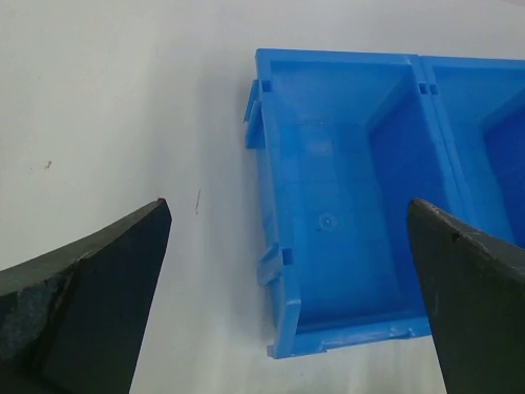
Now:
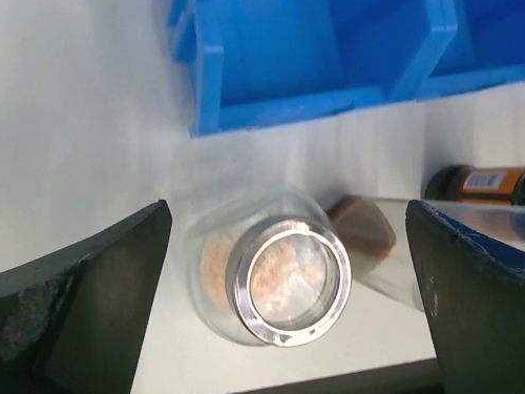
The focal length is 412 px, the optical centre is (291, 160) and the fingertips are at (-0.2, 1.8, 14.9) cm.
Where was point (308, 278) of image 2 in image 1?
out of view
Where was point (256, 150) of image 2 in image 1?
[323, 367]
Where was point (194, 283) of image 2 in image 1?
out of view
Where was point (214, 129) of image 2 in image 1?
[289, 354]
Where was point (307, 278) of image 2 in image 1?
out of view
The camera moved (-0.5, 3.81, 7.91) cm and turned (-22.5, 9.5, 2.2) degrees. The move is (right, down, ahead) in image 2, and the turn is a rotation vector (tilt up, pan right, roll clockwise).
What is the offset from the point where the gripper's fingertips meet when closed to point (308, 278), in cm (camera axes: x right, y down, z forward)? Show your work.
In image 1: out of view, so can't triangulate
Estimated depth ~ 22.4 cm
Right of the camera = (x - centre x) * depth / focal length = (308 - 291) * 22.4 / 412 = 0.9 cm
Down from the camera = (y - centre y) * depth / focal length = (278 - 160) * 22.4 / 412 = 6.4 cm
From the fingertips = (right, down, depth) - fingertips = (0.9, 6.4, 22.4) - (-0.2, 1.8, 14.9) = (1.1, 4.6, 7.5) cm
Between the fingers? no
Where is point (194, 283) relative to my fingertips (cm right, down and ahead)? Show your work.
In image 1: out of view, so can't triangulate
Estimated depth ~ 28.6 cm
Right of the camera = (x - centre x) * depth / focal length = (194 - 291) * 28.6 / 412 = -6.7 cm
Down from the camera = (y - centre y) * depth / focal length = (283 - 160) * 28.6 / 412 = 8.5 cm
From the fingertips = (right, down, depth) - fingertips = (-6.7, 8.5, 28.6) - (-0.2, 1.8, 14.9) = (-6.5, 6.7, 13.7) cm
Between the fingers? no
